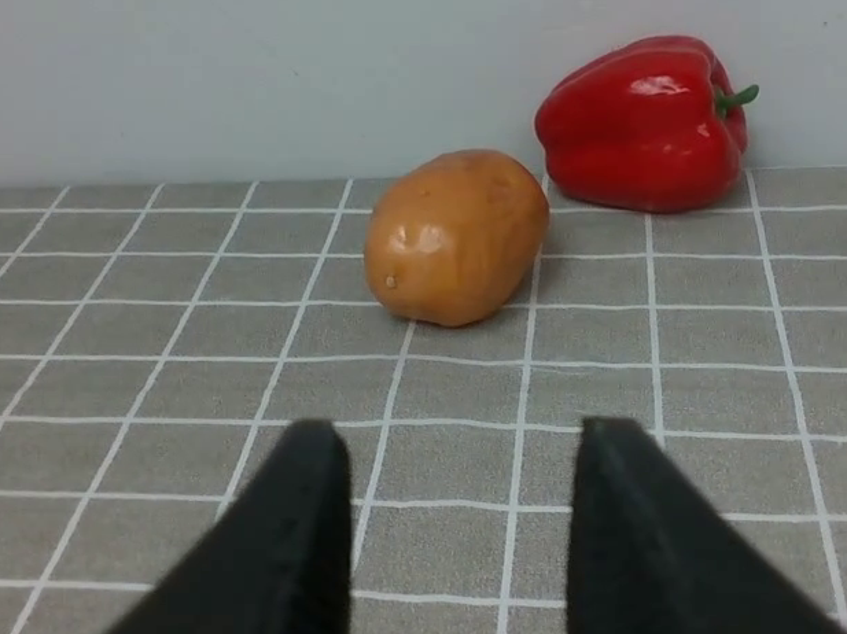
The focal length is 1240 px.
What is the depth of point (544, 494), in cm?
39.9
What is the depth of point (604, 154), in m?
0.54
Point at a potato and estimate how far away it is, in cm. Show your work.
Pixel: (455, 239)
Opposite edges: (369, 218), (539, 252)
Span in the image = √((539 − 369)² + (252 − 218)²) = 173 px
Real span ≈ 6.8 cm
Distance from the camera = focal length × real span ÷ span in the image = 1240 × 6.8 ÷ 173 = 48.7 cm
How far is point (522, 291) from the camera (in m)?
0.51
